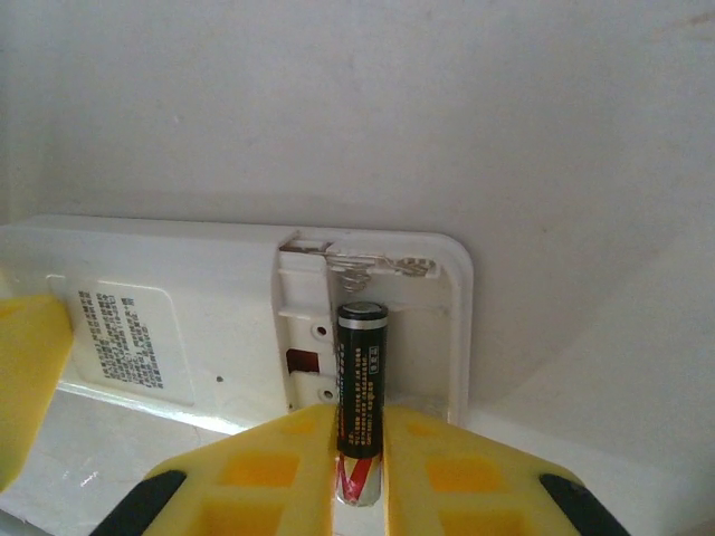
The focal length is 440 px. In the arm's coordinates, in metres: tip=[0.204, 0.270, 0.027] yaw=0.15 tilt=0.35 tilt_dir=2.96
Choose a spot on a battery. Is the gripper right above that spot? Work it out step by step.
Battery: at (361, 318)
Spot straight below the gripper: (361, 424)
Error right in the picture ≈ 0.001 m
Error up in the picture ≈ 0.027 m
Picture right, in the arm's axes = (cos(yaw), sin(yaw)) = (cos(0.15), sin(0.15)) = (0.989, 0.149)
Picture up, in the arm's axes = (-sin(yaw), cos(yaw)) = (-0.149, 0.989)
Move = error right · picture right + error up · picture up = 0.001 · (0.989, 0.149) + 0.027 · (-0.149, 0.989) = (-0.003, 0.027) m
New position = tip + move = (0.204, 0.270) + (-0.003, 0.027) = (0.201, 0.297) m
Distance to move = √((-0.003)² + 0.027²) = 0.027 m
Lined up (within 0.02 m)? 0.027 ≥ 0.02, so no
